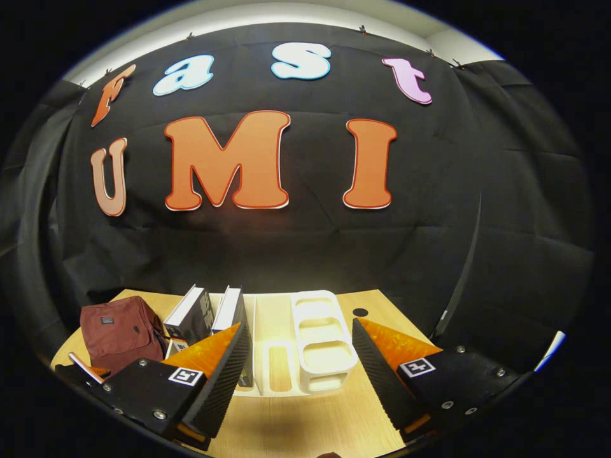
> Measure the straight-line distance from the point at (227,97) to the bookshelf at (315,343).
28.1in
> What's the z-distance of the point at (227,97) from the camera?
17.1in
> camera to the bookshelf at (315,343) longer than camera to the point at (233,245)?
no
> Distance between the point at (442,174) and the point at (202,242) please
34.7in
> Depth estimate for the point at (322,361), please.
10.8in
